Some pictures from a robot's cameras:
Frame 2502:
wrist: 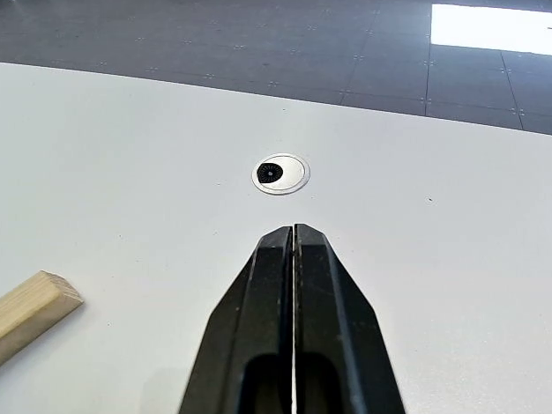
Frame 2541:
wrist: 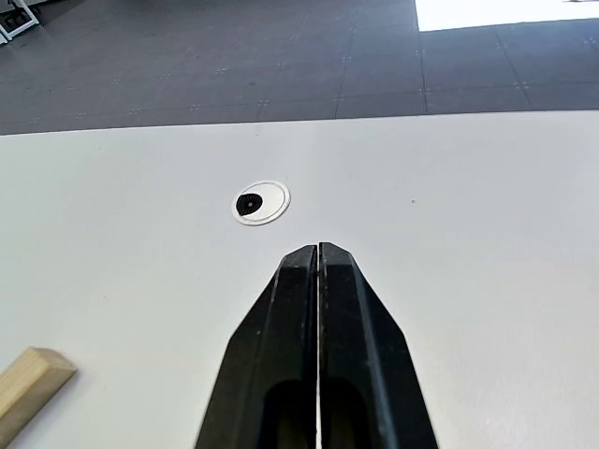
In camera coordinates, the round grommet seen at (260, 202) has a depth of 291mm.
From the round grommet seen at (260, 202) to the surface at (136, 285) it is 135mm.
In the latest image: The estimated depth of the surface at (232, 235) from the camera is 272mm.
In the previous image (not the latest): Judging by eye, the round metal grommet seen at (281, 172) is 281mm from the camera.
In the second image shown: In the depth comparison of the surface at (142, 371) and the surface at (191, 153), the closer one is the surface at (142, 371).
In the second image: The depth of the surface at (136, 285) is 256mm.
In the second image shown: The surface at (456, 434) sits 160mm from the camera.
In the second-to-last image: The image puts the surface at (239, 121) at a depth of 345mm.
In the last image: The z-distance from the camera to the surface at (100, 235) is 302mm.
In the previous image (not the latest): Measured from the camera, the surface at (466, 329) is 172mm away.
